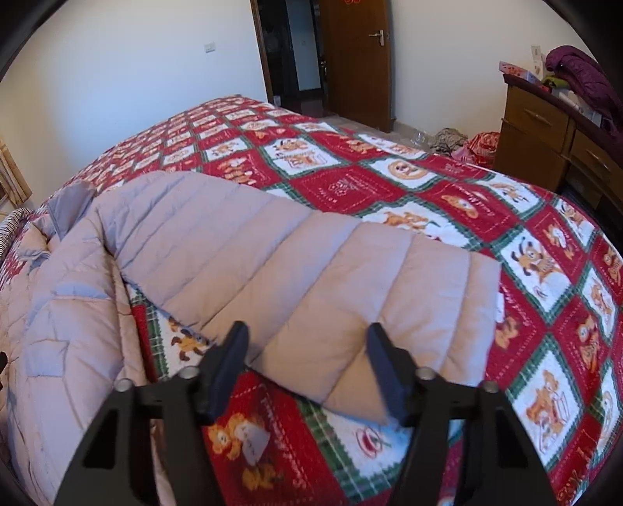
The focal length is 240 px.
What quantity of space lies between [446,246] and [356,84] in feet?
7.98

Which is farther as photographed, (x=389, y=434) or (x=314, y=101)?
(x=314, y=101)

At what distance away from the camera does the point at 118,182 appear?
0.42m

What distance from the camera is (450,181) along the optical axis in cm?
22.4

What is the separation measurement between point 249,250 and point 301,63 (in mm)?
4260

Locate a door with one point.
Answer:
(358, 58)

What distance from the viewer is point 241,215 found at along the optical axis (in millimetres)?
212

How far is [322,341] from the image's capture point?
12.2 centimetres

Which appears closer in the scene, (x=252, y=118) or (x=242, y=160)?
(x=242, y=160)

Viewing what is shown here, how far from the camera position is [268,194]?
23.0 cm

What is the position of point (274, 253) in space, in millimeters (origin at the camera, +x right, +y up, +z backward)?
(-23, 9, -177)

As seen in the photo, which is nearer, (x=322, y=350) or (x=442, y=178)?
(x=322, y=350)

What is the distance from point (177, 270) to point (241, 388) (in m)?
0.11

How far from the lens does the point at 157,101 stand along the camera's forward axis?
1.37 m

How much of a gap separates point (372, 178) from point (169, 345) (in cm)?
26.1

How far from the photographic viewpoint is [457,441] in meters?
0.08

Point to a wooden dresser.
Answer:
[545, 132]

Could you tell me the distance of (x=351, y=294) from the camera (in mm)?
137

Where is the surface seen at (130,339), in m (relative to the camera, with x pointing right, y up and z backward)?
(-0.129, -0.055, -0.136)
